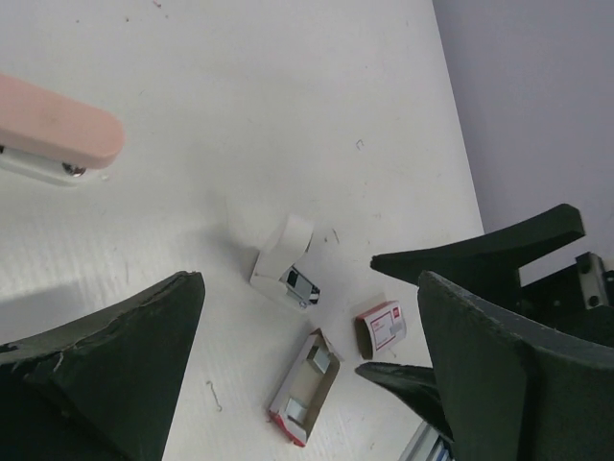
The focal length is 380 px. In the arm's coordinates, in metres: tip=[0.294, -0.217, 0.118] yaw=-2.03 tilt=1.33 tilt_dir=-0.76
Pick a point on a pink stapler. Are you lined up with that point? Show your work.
Pink stapler: at (56, 136)
Going straight down, the gripper lands at: (172, 301)
Offset right in the image ~ -0.080 m
Offset up in the image ~ 0.051 m
Image right, in the arm's axes = (cos(yaw), sin(yaw)) = (cos(-2.03), sin(-2.03)) = (-0.443, -0.896)
Image up, in the arm's axes = (-sin(yaw), cos(yaw)) = (0.896, -0.443)
Move = offset right * image right + offset up * image up = -0.080 * (-0.443, -0.896) + 0.051 * (0.896, -0.443) = (0.081, 0.049) m
New position = tip + move = (0.294, -0.217) + (0.081, 0.049) = (0.375, -0.168) m
Distance to move = sqrt(0.081**2 + 0.049**2) = 0.095 m
Lined up (within 0.02 m)? 0.095 >= 0.02, so no
